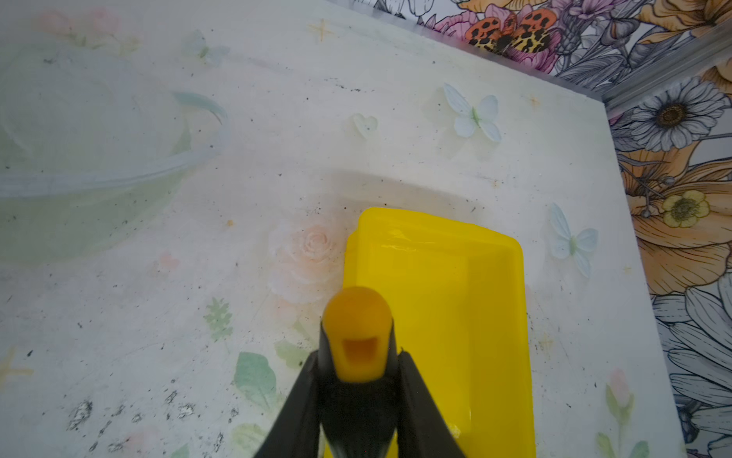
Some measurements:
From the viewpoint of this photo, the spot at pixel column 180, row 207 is 0.247 m away.
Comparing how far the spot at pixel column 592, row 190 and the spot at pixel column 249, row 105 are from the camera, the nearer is the spot at pixel column 249, row 105.
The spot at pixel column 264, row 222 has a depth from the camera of 0.271 m.
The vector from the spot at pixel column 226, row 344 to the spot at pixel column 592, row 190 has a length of 0.597 m.
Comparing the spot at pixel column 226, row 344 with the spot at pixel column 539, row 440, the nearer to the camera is the spot at pixel column 226, row 344.
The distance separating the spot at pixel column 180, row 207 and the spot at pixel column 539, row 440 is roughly 0.469 m.
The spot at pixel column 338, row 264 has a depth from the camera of 0.287 m.
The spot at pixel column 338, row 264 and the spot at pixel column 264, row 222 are 0.087 m apart.
